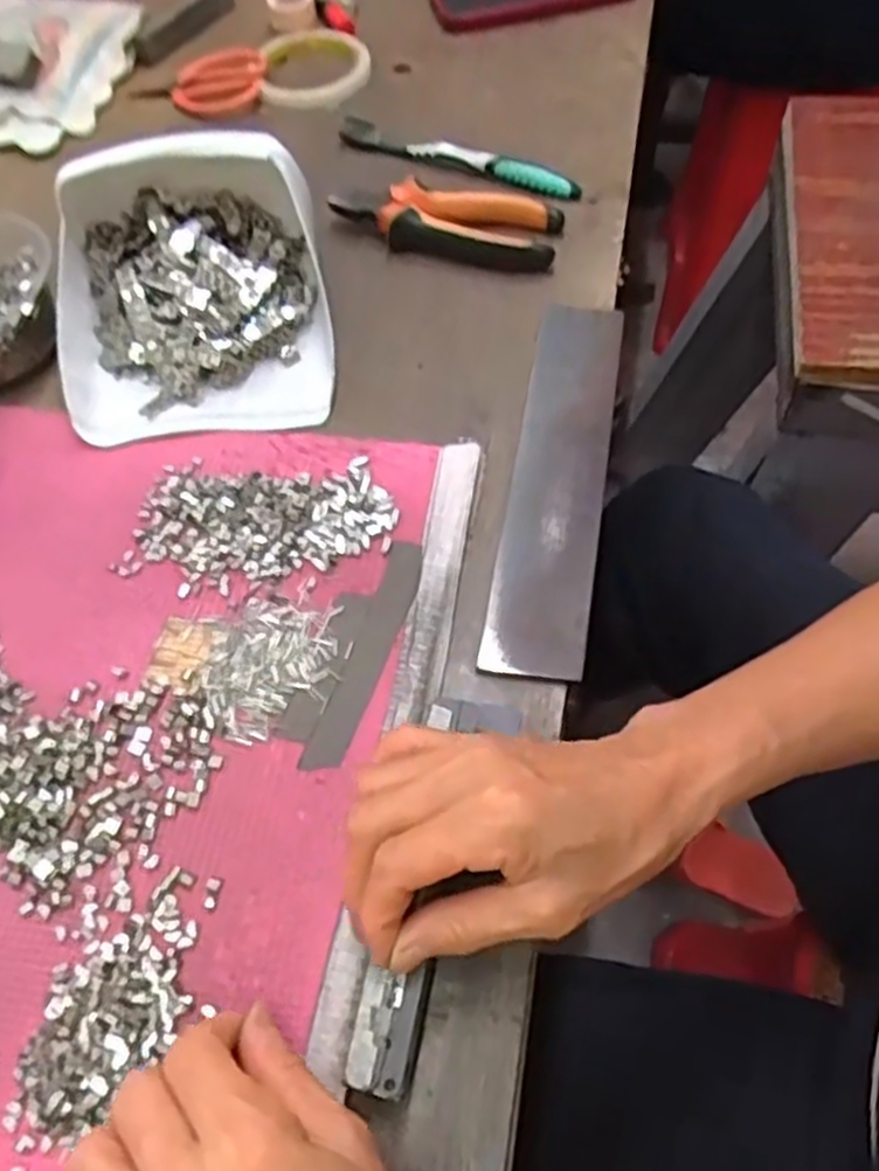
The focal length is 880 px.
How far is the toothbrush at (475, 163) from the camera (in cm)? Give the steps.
Edges: (340, 128), (582, 190)
True size across the line of sight ≈ 17.6 cm
Apparent size = √((582 − 340)² + (190 − 128)²) = 250 px
Distance = focal length × true size ÷ apparent size = 880 × 17.6 ÷ 250 = 62.0 cm
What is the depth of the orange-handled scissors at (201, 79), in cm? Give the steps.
Edges: (135, 93), (268, 67)
True size across the line of sight ≈ 10.7 cm
Apparent size = √((268 − 135)² + (93 − 67)²) = 136 px
Distance = focal length × true size ÷ apparent size = 880 × 10.7 ÷ 136 = 69.2 cm
